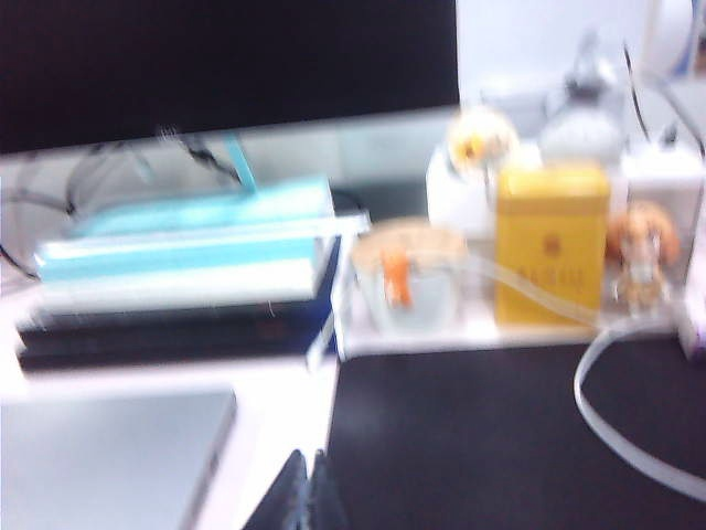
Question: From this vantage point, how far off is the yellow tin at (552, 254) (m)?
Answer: approx. 0.408 metres

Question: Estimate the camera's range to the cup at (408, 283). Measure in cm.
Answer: approx. 40.7 centimetres

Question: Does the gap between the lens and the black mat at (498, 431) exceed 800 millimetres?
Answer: no

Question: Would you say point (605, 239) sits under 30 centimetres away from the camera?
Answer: no

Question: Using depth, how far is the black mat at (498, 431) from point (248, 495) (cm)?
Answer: approx. 16.4 centimetres

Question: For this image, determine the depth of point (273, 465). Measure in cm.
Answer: approx. 32.9 centimetres

